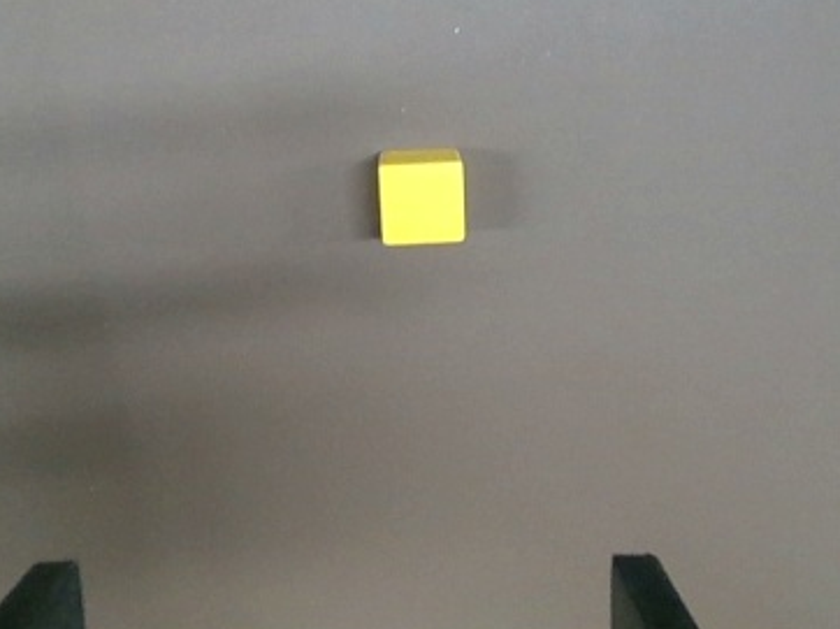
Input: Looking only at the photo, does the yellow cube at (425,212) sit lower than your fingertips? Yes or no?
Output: no
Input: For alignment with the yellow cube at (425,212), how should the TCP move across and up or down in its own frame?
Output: right 2.5 centimetres / up 3.5 centimetres
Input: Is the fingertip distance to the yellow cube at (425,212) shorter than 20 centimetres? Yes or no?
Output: no
